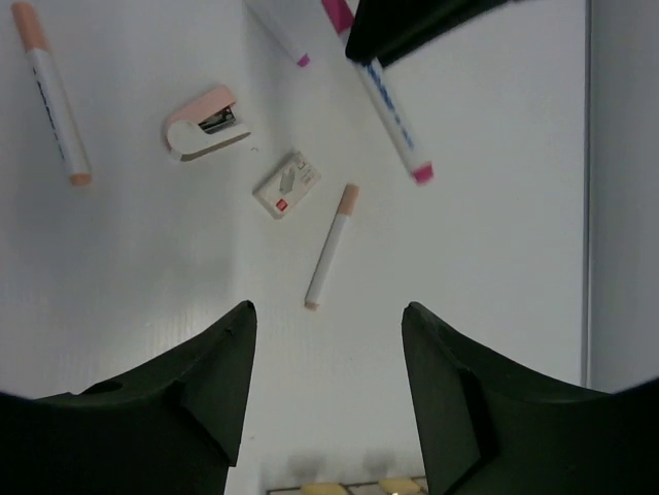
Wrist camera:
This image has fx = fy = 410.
> Could you estimate how far the spot at pixel (140, 194) is from the camera?
a: 31 centimetres
b: 62 centimetres
a
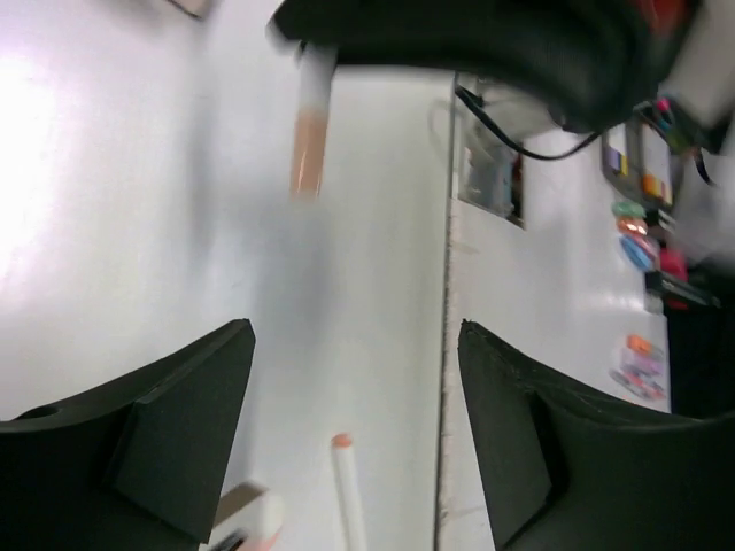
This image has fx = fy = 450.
> Could you estimate how far the spot at pixel (307, 464) is from the camera?
a: 3 centimetres
b: 7 centimetres
c: 14 centimetres
d: 30 centimetres
d
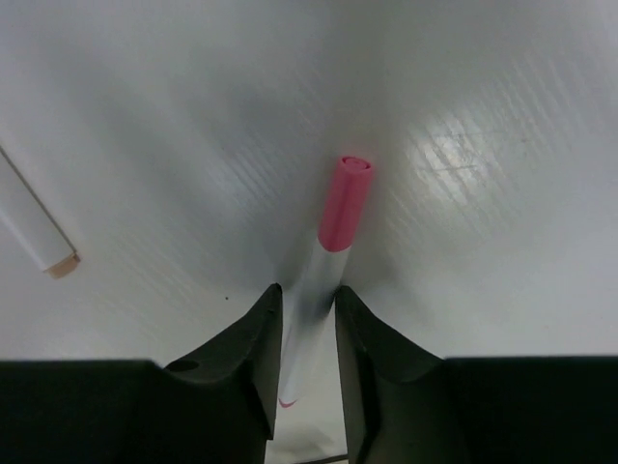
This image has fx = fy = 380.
> Could you estimate how far the spot at pixel (491, 43) is from the camera?
a: 10 centimetres
b: 3 centimetres
c: 5 centimetres
a
